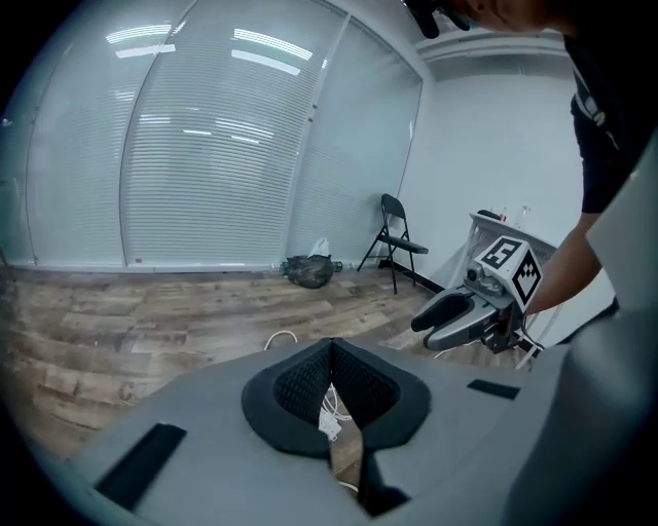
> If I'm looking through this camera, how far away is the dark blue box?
This image doesn't seem to have a dark blue box in it.
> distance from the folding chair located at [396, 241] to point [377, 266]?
Around 0.583 m, point to point.
